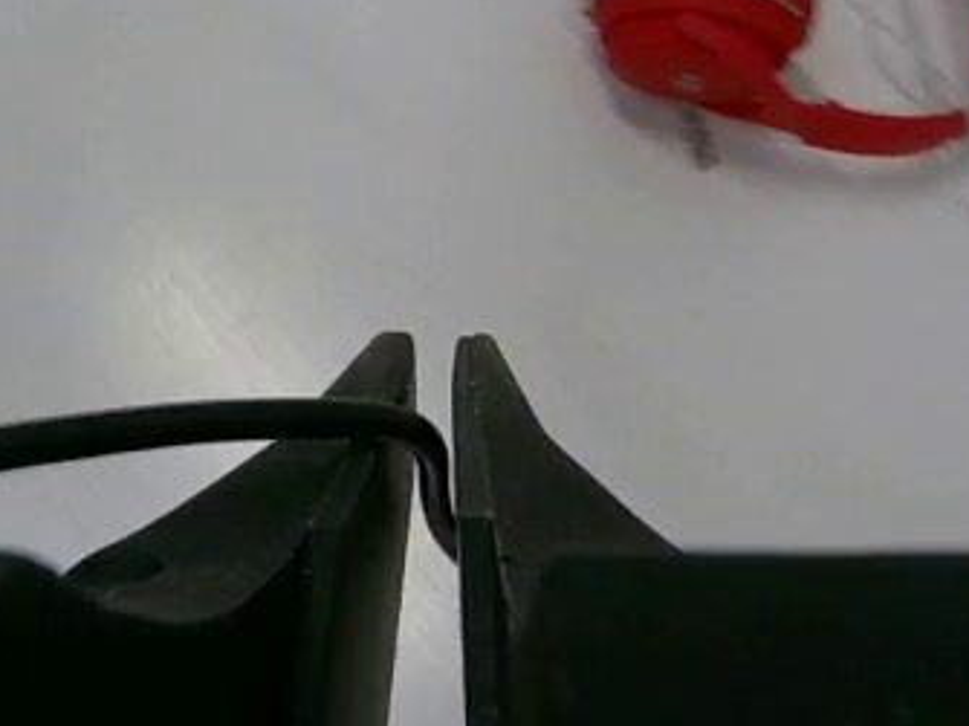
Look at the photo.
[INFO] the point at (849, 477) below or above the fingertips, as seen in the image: below
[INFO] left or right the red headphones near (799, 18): right
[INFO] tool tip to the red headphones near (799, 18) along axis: 266 mm
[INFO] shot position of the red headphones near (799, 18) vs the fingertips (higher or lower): higher
